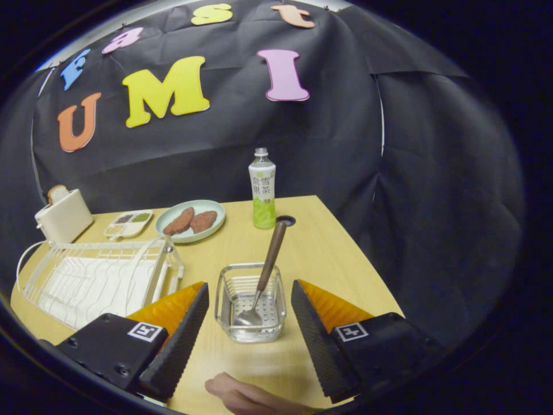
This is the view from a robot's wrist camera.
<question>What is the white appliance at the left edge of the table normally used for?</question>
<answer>Toasting bread</answer>
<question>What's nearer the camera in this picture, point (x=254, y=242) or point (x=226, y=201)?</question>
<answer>I'd say point (x=254, y=242).</answer>
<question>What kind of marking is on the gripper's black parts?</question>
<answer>Black-and-white square markers</answer>
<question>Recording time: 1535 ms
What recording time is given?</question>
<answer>The recording time given is 1535 ms.</answer>
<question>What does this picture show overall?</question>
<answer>A fisheye view of a gripper over a light wooden table with a clear container, a utensil, a bottle, a plate of food, a white rack and a toaster, in front of a black backdrop with colorful letters.</answer>
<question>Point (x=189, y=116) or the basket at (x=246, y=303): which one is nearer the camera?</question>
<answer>Closer: the basket at (x=246, y=303)</answer>
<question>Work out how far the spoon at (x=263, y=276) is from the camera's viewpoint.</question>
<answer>21.1 cm.</answer>
